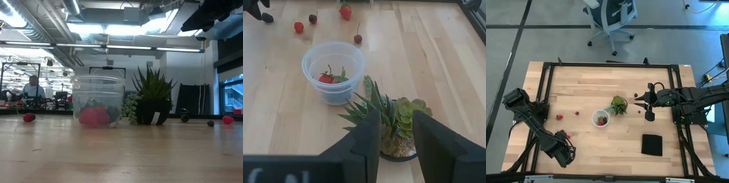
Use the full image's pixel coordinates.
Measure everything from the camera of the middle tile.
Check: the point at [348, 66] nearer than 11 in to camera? No.
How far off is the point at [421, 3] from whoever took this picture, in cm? 61.3 cm.
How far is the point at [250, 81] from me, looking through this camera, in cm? 39.4 cm.
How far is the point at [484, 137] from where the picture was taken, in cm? 33.6 cm.
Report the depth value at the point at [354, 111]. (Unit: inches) 10.0 in.
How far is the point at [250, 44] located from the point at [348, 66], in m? 0.263 m.
